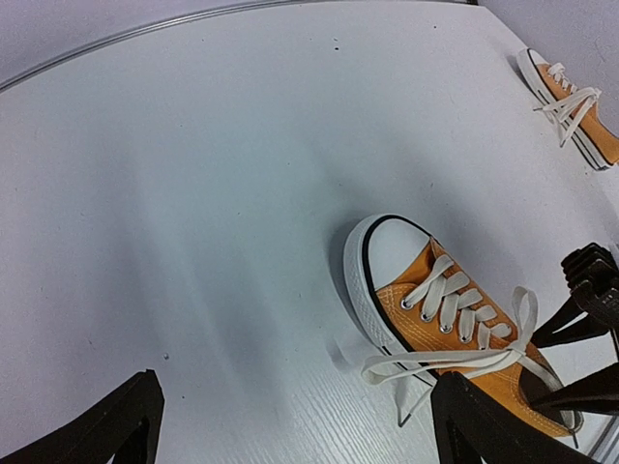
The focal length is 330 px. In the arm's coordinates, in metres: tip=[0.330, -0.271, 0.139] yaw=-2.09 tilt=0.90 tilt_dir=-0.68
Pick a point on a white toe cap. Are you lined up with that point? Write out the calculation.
White toe cap: at (397, 244)
Going straight down, the gripper lands at: (265, 379)
Offset right in the image ~ 0.084 m
Offset up in the image ~ 0.091 m
Image right, in the arm's axes = (cos(yaw), sin(yaw)) = (cos(-2.09), sin(-2.09)) = (-0.496, -0.868)
Image up, in the arm's axes = (-sin(yaw), cos(yaw)) = (0.868, -0.496)
Move = offset right * image right + offset up * image up = 0.084 * (-0.496, -0.868) + 0.091 * (0.868, -0.496) = (0.037, -0.118) m
Goal = tip + move = (0.330, -0.271) + (0.037, -0.118) = (0.367, -0.389) m
Length of the move = sqrt(0.037**2 + (-0.118)**2) = 0.124 m
Lined up (within 0.02 m)? 0.124 >= 0.02, so no
